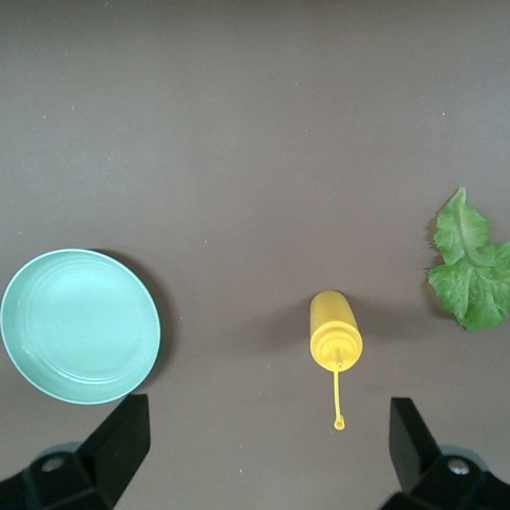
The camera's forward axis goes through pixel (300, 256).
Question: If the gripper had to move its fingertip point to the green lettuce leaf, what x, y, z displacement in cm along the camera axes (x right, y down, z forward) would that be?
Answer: (23.1, -3.1, 33.0)

